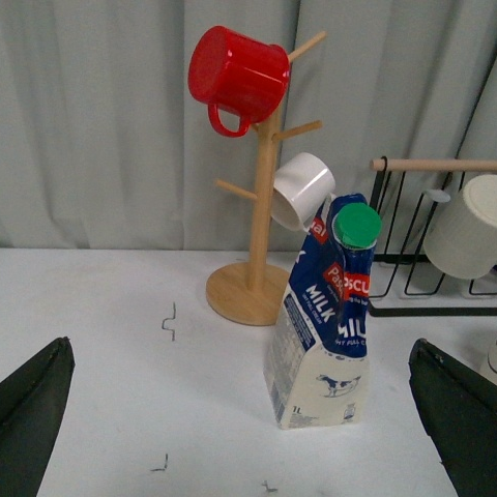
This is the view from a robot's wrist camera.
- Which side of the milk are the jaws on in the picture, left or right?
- Left.
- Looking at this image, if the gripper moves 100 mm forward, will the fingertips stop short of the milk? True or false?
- True.
